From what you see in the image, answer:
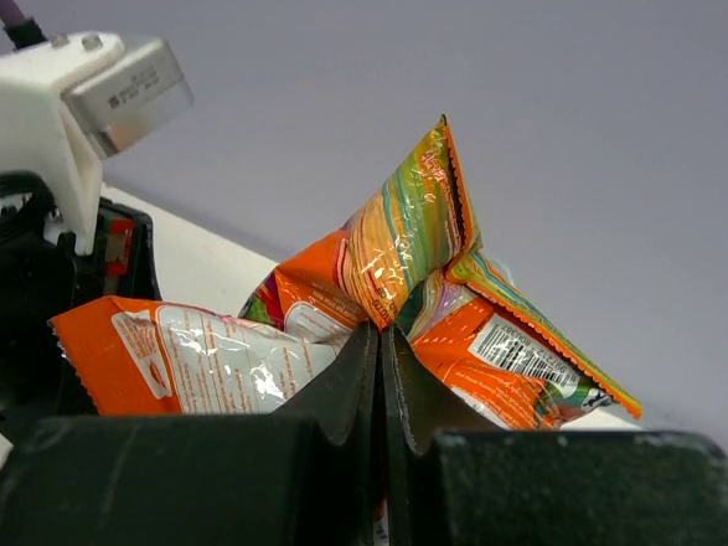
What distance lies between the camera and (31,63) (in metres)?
0.153

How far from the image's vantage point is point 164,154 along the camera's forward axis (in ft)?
1.951

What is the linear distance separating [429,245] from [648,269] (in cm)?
40.6

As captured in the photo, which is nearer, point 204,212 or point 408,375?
point 408,375

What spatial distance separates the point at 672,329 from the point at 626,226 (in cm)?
14.6

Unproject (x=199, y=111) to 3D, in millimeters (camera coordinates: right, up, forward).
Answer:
(-177, 174, 530)

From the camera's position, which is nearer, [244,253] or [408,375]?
[408,375]

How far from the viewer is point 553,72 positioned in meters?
0.369

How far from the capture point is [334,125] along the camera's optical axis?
479mm

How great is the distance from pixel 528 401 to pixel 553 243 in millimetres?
361

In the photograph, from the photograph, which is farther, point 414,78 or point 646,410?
point 646,410

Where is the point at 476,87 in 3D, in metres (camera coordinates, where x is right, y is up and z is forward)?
(0.093, 0.153, 0.399)

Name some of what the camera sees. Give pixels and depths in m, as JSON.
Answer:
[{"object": "orange-white packet", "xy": [206, 361], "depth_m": 0.143}, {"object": "green-yellow packet", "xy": [407, 236], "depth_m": 0.139}]

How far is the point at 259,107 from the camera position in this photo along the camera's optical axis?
49.7cm

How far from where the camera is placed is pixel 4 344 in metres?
0.159

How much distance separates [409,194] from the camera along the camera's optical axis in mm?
141

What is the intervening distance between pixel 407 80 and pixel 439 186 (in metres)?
0.311

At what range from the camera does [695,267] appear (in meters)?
0.437
